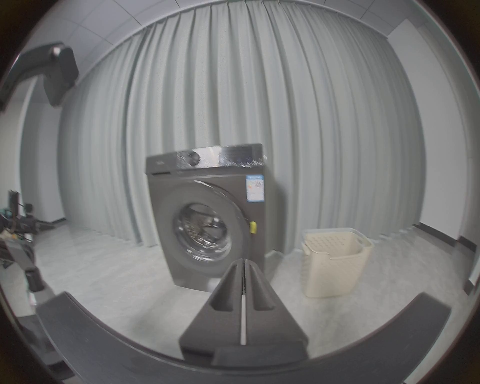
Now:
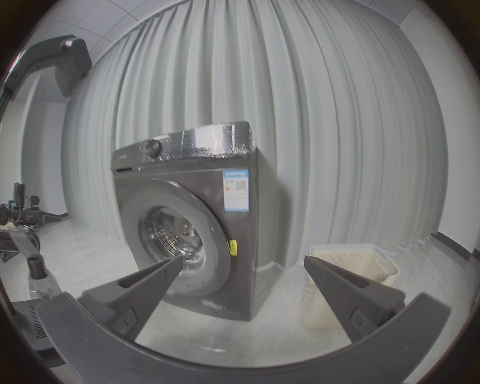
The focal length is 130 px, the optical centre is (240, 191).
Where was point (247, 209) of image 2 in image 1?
[262, 200]
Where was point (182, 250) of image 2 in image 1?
[205, 240]
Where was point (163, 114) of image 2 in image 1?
[174, 125]
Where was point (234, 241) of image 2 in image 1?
[253, 222]
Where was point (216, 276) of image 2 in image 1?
[238, 253]
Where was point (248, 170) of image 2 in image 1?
[263, 174]
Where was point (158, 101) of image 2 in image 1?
[169, 112]
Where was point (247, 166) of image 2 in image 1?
[262, 172]
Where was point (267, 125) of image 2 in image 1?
[266, 137]
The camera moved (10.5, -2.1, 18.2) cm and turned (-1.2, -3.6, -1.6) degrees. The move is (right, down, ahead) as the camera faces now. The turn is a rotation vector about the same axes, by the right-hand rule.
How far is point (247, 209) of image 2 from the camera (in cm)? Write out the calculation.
Same point in image 1: (262, 200)
Lens distortion: small
Without the rotation = (262, 200) rotated by (1.2, 3.6, 1.6) degrees = (270, 198)
Shift in x = 270 - 247 = 23 px
Pixels from centre = 270 - 240 = 30 px
Depth = (focal length · move right - pixels from centre · move ahead) / shift = (130 · 10.5 - 30 · 18.2) / 23 = (1365 - 546) / 23 = 819 / 23 = 35.6 cm
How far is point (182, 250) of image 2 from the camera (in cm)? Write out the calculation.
Same point in image 1: (205, 240)
Lens distortion: too large to triangulate
Depth ≈ 53.2 cm
